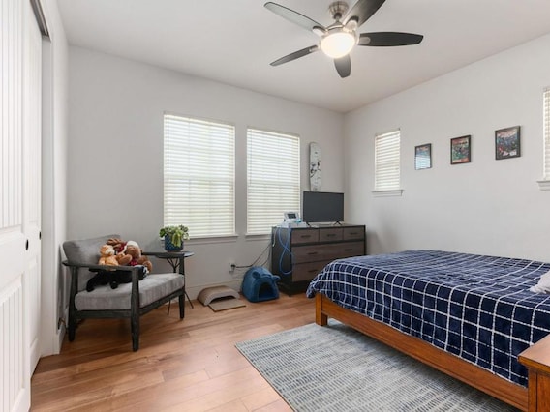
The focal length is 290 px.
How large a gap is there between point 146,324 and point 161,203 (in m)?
1.26

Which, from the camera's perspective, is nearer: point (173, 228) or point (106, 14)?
point (106, 14)

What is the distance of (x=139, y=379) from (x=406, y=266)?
203cm

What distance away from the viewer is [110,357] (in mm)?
2170

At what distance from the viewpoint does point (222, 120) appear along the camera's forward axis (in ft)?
12.1

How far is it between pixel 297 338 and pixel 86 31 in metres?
3.22

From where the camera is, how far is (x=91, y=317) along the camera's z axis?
2307 millimetres

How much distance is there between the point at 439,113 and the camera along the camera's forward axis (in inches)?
134

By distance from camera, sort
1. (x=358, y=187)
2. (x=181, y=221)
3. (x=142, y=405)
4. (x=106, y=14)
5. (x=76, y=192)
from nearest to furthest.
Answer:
(x=142, y=405)
(x=106, y=14)
(x=76, y=192)
(x=181, y=221)
(x=358, y=187)

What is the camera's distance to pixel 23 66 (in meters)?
1.53

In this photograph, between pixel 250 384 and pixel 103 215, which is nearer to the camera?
pixel 250 384

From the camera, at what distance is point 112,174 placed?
3054 millimetres

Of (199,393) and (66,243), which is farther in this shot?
(66,243)

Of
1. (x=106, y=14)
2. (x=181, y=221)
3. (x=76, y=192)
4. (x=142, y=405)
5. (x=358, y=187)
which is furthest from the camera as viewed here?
(x=358, y=187)

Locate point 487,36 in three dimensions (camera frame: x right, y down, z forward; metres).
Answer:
(1.90, -1.52, 2.58)

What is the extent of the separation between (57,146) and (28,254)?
3.42 ft

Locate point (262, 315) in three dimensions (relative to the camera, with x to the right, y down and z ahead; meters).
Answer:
(-0.12, 1.11, 2.99)

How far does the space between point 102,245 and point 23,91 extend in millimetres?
1560

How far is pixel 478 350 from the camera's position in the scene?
4.99ft

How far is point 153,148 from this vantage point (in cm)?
328

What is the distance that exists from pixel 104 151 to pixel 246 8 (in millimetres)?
1934

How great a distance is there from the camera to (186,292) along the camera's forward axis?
345cm

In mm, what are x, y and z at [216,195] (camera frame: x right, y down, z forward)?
(-725, -126, 3685)
